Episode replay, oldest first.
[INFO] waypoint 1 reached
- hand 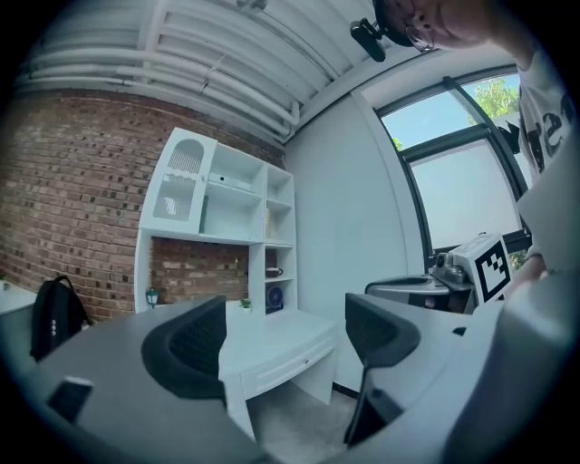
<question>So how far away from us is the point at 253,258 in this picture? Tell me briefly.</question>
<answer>About 1.028m from the camera.</answer>
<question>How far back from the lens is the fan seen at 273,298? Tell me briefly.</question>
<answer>Its depth is about 0.947m.</answer>
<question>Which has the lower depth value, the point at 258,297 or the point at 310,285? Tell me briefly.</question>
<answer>Looks like the point at 258,297.</answer>
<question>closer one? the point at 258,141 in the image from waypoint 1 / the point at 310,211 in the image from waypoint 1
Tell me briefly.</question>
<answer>The point at 310,211 in the image from waypoint 1 is nearer.</answer>
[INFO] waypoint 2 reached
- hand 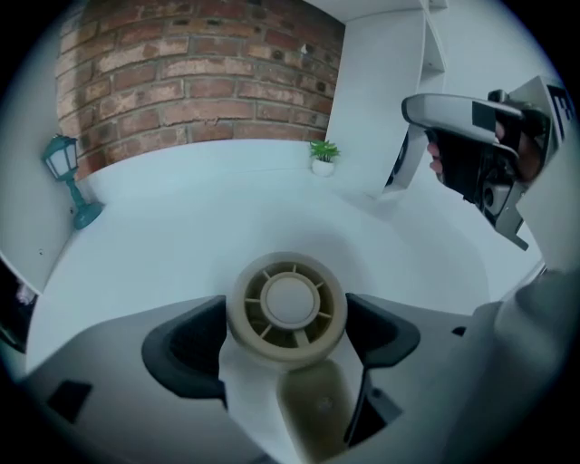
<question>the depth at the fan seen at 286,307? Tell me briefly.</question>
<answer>Roughly 0.074m from the viewpoint.</answer>
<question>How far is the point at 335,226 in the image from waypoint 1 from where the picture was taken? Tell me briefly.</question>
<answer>About 1.069m.</answer>
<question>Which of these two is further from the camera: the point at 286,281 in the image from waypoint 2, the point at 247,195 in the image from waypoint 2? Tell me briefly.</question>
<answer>The more distant is the point at 247,195 in the image from waypoint 2.</answer>
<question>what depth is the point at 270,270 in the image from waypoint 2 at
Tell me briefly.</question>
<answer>About 0.087m from the camera.</answer>
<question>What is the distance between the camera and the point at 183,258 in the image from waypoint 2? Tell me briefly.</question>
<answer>Roughly 0.144m from the viewpoint.</answer>
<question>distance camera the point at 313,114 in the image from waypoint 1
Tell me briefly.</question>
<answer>I'd estimate 1.384m.</answer>
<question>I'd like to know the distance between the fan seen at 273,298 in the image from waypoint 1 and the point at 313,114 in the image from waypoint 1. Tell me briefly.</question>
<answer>Around 2.024m.</answer>
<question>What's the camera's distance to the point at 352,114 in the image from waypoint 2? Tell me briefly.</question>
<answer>About 0.287m from the camera.</answer>
